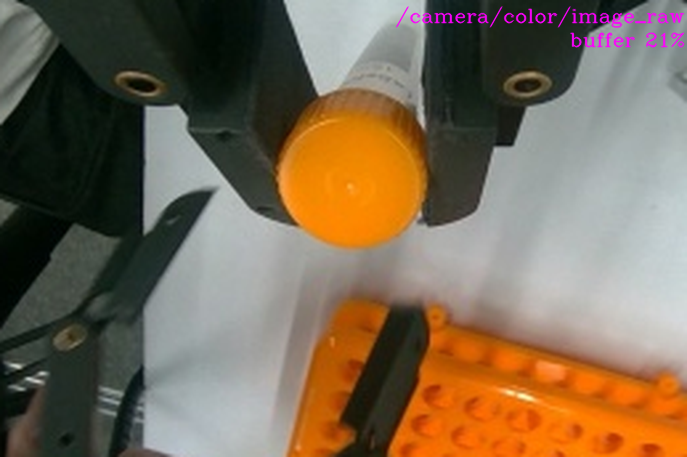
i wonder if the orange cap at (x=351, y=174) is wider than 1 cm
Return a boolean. True
